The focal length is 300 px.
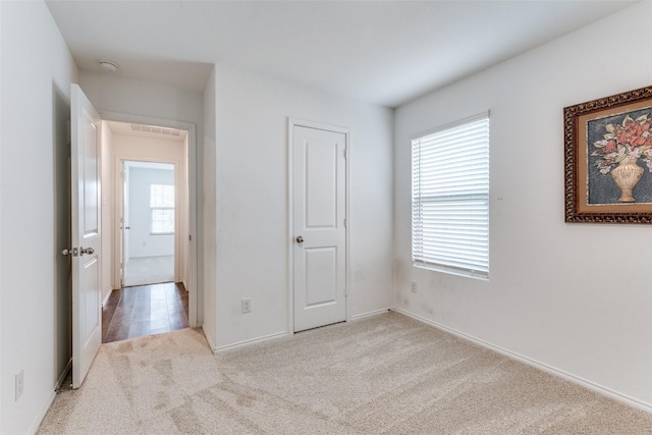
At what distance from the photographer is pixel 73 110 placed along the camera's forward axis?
2029 mm

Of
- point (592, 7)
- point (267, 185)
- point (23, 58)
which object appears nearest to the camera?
point (23, 58)

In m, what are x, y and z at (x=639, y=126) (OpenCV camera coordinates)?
(1.89, -0.55, 1.82)

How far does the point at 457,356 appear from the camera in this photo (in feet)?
8.18

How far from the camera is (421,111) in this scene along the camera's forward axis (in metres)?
3.29

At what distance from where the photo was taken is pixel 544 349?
2.26 m

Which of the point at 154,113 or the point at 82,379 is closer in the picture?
the point at 82,379

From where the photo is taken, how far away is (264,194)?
2.79 metres

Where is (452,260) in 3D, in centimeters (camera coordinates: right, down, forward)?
(125, 42, 297)

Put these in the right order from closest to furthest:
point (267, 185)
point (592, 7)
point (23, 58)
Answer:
point (23, 58)
point (592, 7)
point (267, 185)

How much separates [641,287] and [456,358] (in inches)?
50.3

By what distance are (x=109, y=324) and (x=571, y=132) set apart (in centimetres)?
452

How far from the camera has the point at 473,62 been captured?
99.0 inches

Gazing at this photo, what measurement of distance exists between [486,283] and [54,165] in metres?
3.42

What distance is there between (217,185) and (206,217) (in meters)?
0.55

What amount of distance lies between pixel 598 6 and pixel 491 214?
1493 millimetres

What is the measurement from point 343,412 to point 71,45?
321 cm

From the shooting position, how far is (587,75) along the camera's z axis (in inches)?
80.2

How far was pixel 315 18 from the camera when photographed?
196 cm

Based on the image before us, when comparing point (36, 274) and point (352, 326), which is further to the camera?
point (352, 326)

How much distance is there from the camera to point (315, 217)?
3.11 m

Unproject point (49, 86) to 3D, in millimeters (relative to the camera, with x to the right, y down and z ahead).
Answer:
(-1760, -836, 1916)

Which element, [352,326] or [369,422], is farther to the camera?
[352,326]
